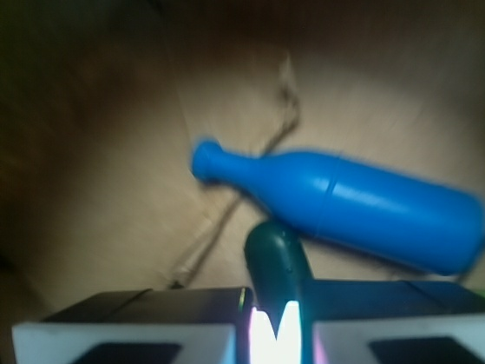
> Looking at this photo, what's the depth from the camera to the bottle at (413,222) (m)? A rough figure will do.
0.10 meters
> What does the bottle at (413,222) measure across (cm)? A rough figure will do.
3 centimeters
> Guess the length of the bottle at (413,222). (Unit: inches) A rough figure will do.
4 inches
